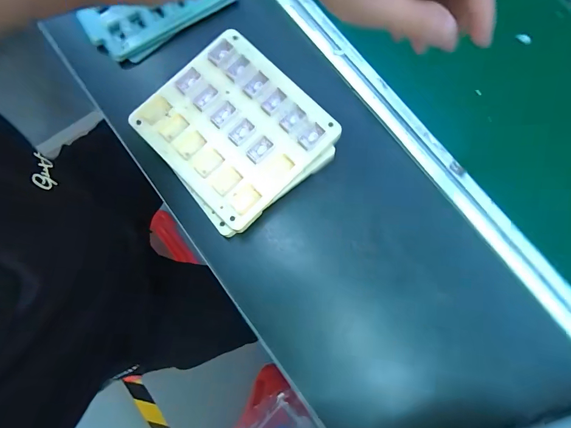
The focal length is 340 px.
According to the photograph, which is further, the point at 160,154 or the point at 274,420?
the point at 274,420

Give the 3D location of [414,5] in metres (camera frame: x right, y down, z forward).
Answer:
(0.086, -0.139, 0.226)

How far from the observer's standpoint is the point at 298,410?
21.35 inches

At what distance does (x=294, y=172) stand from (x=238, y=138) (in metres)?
0.081

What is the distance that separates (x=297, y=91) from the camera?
420mm

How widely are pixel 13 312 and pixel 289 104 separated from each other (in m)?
0.331

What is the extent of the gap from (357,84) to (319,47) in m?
0.077

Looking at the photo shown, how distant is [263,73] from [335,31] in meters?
0.147

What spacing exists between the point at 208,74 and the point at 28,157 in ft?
0.759

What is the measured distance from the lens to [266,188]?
1.332ft

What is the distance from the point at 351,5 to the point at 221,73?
233 mm

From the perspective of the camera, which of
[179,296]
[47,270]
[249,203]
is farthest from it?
[179,296]

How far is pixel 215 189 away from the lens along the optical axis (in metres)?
0.411

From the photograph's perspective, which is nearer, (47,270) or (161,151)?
(47,270)

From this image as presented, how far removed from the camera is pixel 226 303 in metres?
0.553

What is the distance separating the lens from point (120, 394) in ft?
3.556

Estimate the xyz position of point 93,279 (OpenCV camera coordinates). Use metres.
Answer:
(-0.195, 0.067, 0.350)

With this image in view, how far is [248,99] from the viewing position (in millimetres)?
420

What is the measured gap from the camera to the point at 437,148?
456 millimetres

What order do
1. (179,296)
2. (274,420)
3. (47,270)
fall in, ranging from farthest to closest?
1. (274,420)
2. (179,296)
3. (47,270)

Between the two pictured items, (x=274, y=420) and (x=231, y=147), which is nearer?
(x=231, y=147)

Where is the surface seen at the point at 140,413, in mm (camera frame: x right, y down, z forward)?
(-457, 629, 1087)

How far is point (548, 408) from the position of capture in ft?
1.321
